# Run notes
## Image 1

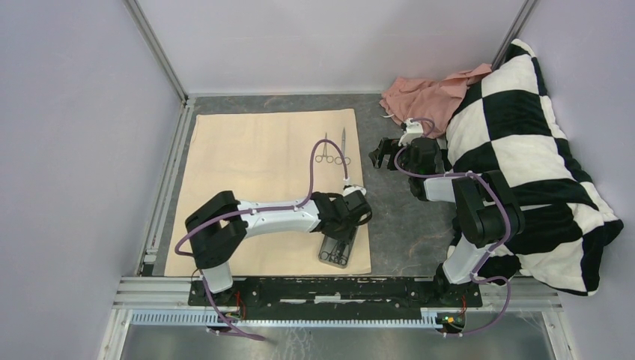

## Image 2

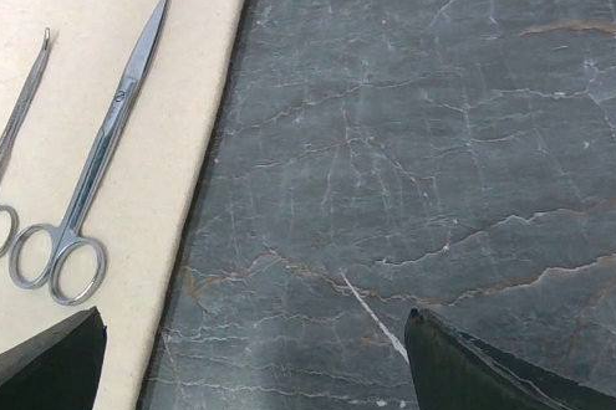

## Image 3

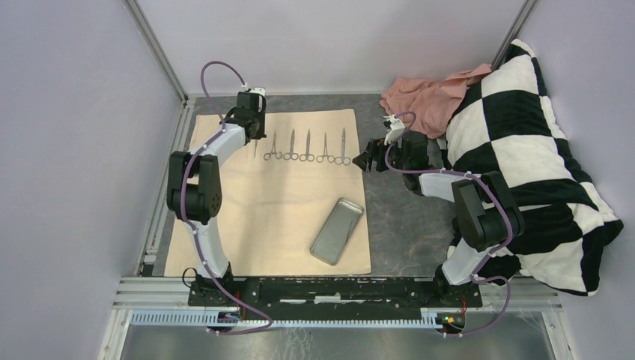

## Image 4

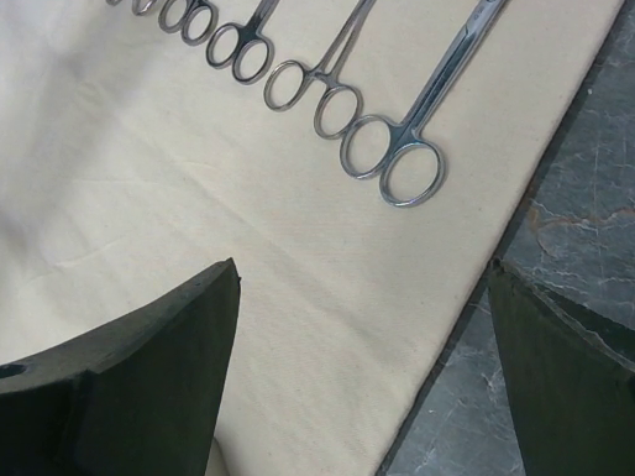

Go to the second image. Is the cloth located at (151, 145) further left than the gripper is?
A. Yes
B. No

A

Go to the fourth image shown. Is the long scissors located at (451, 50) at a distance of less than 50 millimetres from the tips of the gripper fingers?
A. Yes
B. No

B

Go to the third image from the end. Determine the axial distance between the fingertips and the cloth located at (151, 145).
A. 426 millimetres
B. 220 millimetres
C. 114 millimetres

C

